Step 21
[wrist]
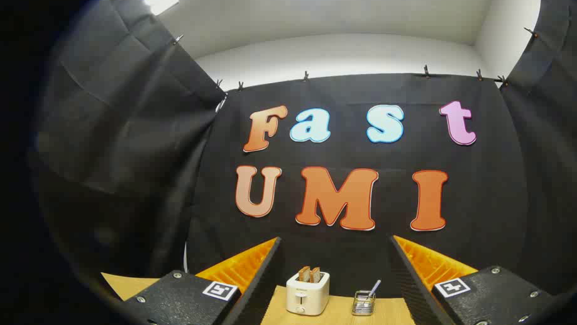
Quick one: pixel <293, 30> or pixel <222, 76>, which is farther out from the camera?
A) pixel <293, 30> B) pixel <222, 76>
B)
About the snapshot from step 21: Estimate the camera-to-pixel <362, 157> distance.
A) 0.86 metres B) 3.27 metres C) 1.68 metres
A)
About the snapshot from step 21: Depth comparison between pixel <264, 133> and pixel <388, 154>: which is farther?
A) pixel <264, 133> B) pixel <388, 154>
A)
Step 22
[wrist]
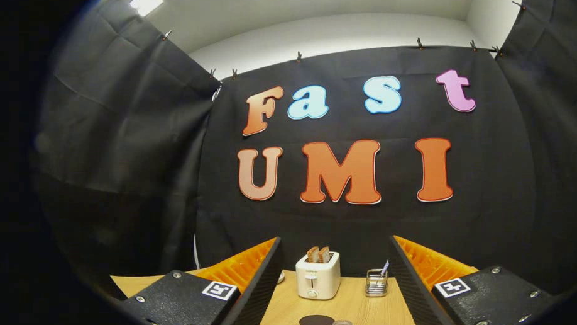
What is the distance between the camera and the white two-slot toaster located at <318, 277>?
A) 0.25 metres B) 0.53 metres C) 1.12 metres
B)
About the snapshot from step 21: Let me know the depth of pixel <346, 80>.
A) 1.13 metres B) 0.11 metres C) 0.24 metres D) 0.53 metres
A)
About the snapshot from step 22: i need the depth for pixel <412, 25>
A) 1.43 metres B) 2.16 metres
A)
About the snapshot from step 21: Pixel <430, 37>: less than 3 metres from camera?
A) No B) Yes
B)
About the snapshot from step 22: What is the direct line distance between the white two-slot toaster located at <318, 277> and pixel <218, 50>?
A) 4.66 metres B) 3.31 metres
B)
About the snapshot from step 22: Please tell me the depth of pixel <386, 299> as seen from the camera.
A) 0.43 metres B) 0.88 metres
A)
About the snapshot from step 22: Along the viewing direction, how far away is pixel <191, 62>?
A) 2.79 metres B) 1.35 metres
B)
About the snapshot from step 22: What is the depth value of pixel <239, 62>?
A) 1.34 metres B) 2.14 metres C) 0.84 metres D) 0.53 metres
B)
